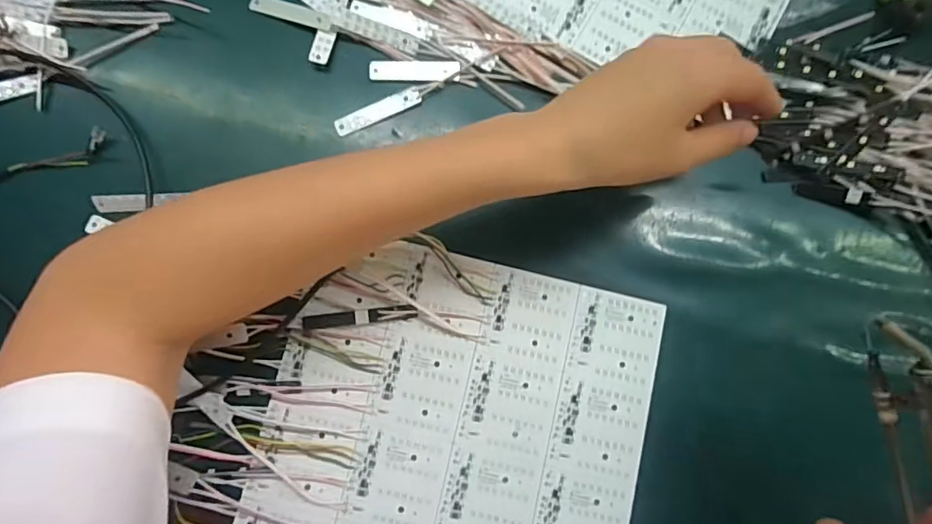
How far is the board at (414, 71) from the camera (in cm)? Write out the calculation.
Endpoints: (369, 71), (460, 71)
Physical size ≈ 6.2 cm
Size in the image = 460 - 369 = 91 px
Focal length ≈ 520 px
Distance = focal length × physical size / size in the image = 520 × 6.2 / 91 = 35.4 cm
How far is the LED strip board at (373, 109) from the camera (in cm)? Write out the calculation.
Endpoints: (335, 130), (420, 92)
Physical size ≈ 6.3 cm
Size in the image = √((420 - 335)² + (130 - 92)²) = 93 px
Distance = focal length × physical size / size in the image = 520 × 6.3 / 93 = 35.2 cm
